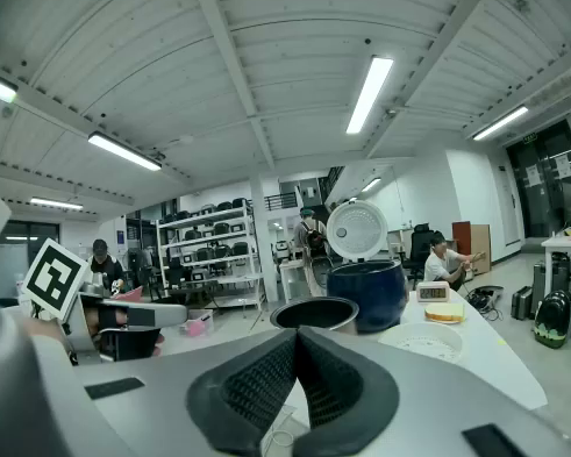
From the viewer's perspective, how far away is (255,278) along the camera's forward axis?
2787mm

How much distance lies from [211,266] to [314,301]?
11.067 feet

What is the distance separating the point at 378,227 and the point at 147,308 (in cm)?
78.2

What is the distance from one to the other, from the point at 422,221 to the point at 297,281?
308.2cm

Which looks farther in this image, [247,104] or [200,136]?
[200,136]

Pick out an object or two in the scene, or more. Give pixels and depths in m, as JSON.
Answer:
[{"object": "pot", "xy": [313, 313], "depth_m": 0.498}]

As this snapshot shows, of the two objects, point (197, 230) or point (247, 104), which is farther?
point (197, 230)

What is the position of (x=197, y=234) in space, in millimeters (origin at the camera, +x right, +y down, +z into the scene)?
(-1783, 102, 3375)

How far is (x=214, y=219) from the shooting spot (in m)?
3.419

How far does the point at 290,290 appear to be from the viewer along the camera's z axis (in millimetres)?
3210

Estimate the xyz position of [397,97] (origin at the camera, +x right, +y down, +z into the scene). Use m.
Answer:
(1.501, -1.865, 1.857)

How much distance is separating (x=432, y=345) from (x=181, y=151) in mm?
3544

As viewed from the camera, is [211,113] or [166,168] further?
[166,168]

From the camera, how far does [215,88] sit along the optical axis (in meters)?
1.617

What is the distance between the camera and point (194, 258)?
3.287 meters

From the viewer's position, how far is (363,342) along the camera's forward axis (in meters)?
0.073

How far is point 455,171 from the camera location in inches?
91.09

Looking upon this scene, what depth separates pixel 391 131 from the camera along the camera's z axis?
2700 millimetres
